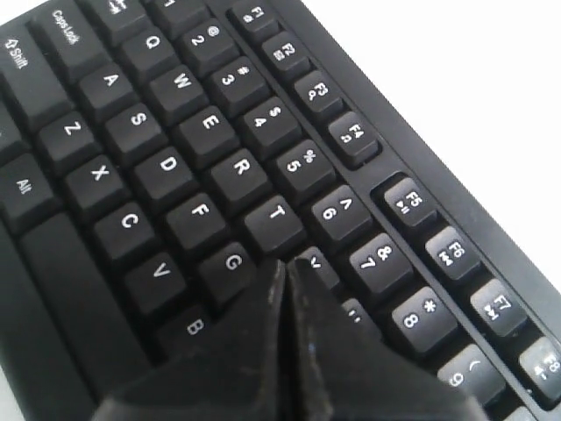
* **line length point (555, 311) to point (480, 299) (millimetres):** 23
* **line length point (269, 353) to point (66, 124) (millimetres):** 110
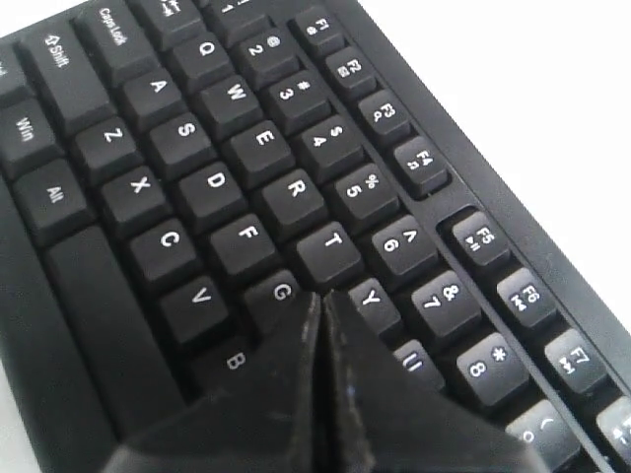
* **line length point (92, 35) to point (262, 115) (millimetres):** 62
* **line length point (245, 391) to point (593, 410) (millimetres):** 96
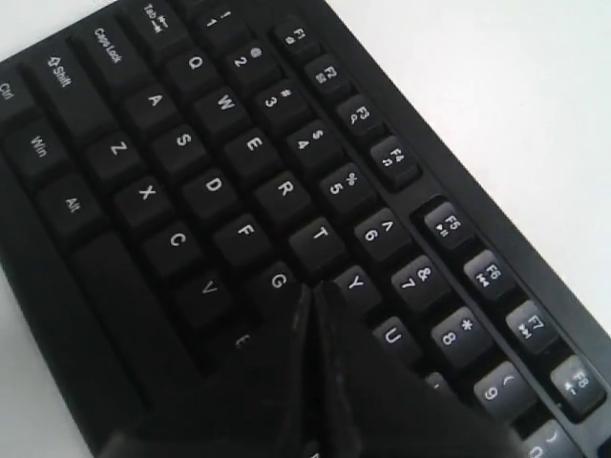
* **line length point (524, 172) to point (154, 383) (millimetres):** 148
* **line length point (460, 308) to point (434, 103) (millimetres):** 85
